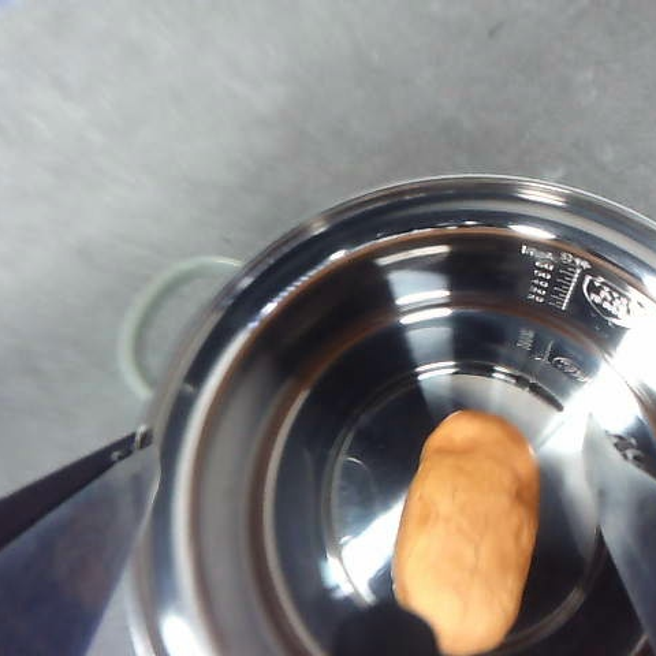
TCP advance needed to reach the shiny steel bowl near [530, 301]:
15 centimetres
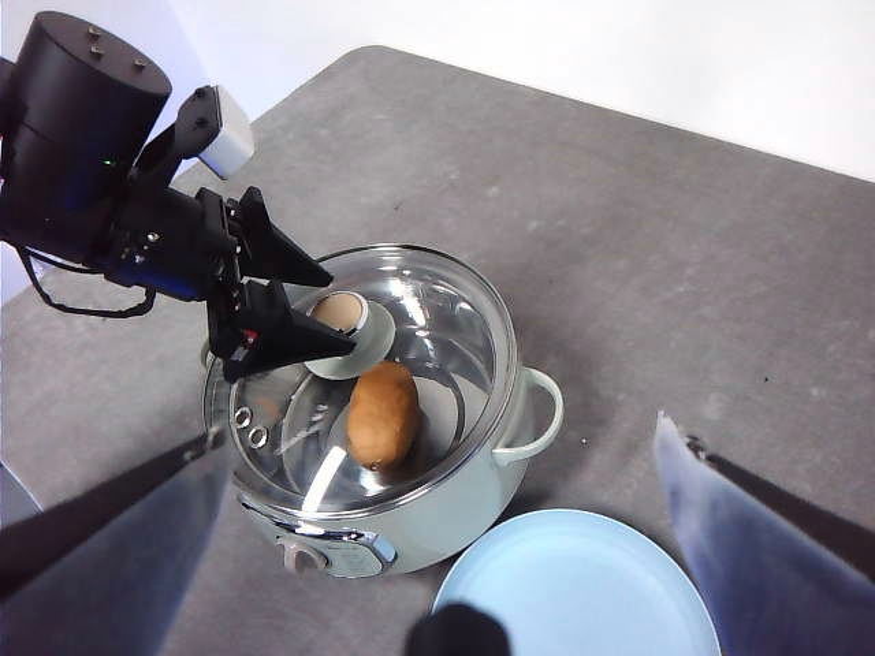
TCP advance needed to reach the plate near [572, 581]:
25 centimetres
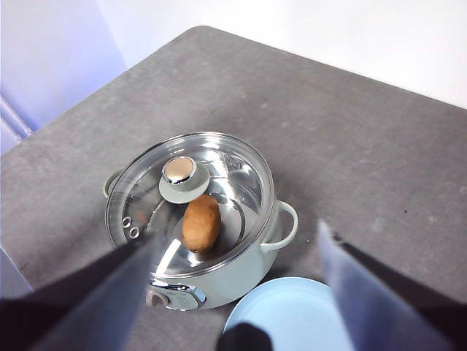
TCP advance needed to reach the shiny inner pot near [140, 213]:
35 centimetres
